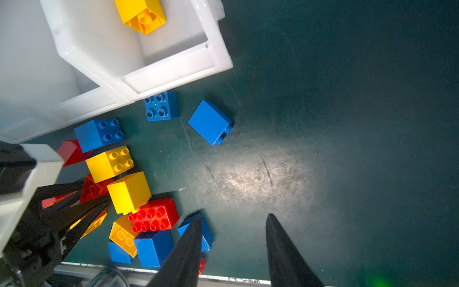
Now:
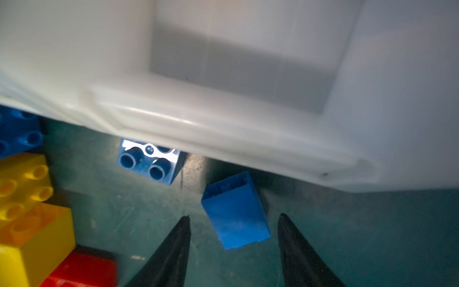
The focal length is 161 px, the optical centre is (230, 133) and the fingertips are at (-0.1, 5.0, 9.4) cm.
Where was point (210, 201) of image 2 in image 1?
[191, 120]
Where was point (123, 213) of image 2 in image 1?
[165, 161]
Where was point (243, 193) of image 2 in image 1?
[204, 106]
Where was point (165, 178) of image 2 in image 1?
[166, 114]
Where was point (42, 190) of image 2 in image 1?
[128, 160]
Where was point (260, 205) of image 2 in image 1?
[218, 111]
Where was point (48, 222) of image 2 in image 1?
[134, 175]
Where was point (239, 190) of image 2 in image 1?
[201, 105]
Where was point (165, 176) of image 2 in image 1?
[166, 113]
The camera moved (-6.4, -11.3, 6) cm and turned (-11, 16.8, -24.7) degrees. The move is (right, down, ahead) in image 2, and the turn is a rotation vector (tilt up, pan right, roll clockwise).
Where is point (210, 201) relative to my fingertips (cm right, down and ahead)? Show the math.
Match in image 1: (191, 120)
Lens distortion: small
Without the rotation = (191, 120) rotated by (11, -16.8, 24.7) degrees = (152, 56)
Shift in y = 56 − 201 = -145 px
Pixels from centre = 56 − 133 = -77 px
Depth = (focal length × move down − pixels from centre × move ahead) / shift = (161 × (-11.3) − (-77) × 6) / (-145) = (-1819.3 − (-462)) / (-145) = -1357.3 / (-145) = 9.4 cm
Right of the camera ≈ -1.2 cm
Down from the camera ≈ 3.7 cm
Offset = (right, down, depth) − fingertips = (-1.2, 3.7, 9.4) − (-0.1, 5.0, 9.4) = (-1.1, -1.3, 0.0) cm
If I closed now, would that point be between the fingertips? maybe
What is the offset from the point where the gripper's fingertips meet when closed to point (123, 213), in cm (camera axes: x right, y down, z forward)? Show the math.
Match in image 1: (165, 161)
Lens distortion: small
Without the rotation = (165, 161) rotated by (11, -16.8, 24.7) degrees = (102, 86)
Shift in y = 86 − 213 = -127 px
Pixels from centre = 86 − 133 = -47 px
Depth = (focal length × move down − pixels from centre × move ahead) / shift = (161 × (-11.3) − (-47) × 6) / (-127) = (-1819.3 − (-282)) / (-127) = -1537.3 / (-127) = 12.1 cm
Right of the camera ≈ -8.0 cm
Down from the camera ≈ 5.7 cm
Offset = (right, down, depth) − fingertips = (-8.0, 5.7, 12.1) − (-0.1, 5.0, 9.4) = (-7.9, 0.7, 2.7) cm
If I closed now, would that point be between the fingertips? no
